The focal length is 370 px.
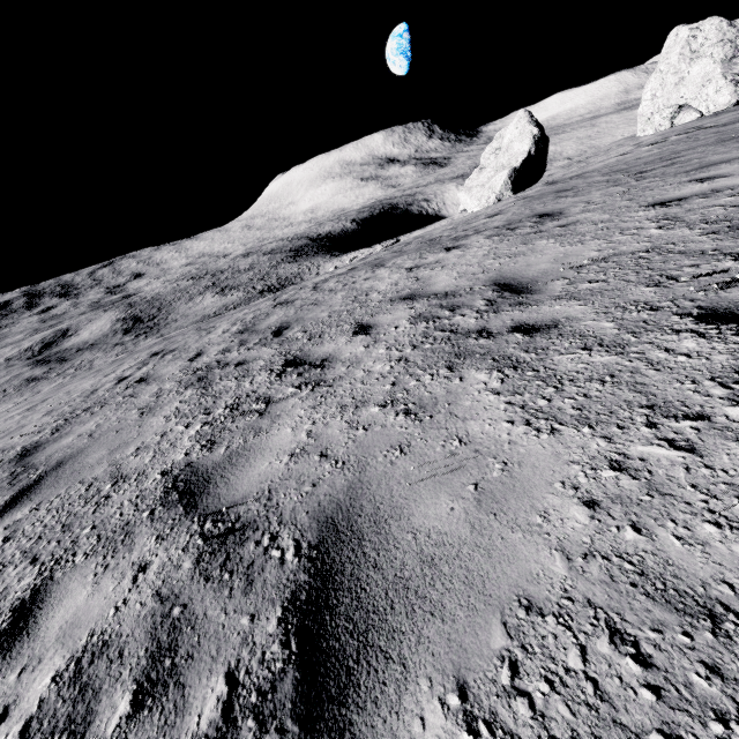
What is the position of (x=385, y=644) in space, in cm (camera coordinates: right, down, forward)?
(6, 101, 135)

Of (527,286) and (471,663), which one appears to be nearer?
(471,663)

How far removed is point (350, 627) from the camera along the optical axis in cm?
145

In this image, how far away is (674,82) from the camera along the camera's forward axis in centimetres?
2331

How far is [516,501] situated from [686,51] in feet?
115

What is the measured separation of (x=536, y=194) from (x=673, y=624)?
1370 centimetres

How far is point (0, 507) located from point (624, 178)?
1225 cm

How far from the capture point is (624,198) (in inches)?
255

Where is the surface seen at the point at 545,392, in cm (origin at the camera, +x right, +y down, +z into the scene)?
(115, 15, 241)

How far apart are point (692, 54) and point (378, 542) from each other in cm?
3536

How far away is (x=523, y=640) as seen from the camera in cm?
122

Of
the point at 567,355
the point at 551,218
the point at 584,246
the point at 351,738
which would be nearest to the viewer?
the point at 351,738

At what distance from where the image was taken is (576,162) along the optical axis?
47.4 m

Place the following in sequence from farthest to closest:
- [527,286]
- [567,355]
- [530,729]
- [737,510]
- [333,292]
[333,292] > [527,286] > [567,355] > [737,510] > [530,729]

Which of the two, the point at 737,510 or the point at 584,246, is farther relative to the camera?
the point at 584,246

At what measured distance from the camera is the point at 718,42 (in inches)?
870

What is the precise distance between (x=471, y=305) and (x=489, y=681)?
3.79m

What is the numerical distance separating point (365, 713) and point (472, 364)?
7.80 ft

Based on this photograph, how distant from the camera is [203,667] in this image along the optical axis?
4.90 feet

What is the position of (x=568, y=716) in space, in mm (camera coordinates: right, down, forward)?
(554, 966, 1028)

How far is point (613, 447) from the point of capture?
1819mm

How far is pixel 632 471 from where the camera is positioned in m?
1.66

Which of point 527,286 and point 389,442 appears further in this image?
point 527,286
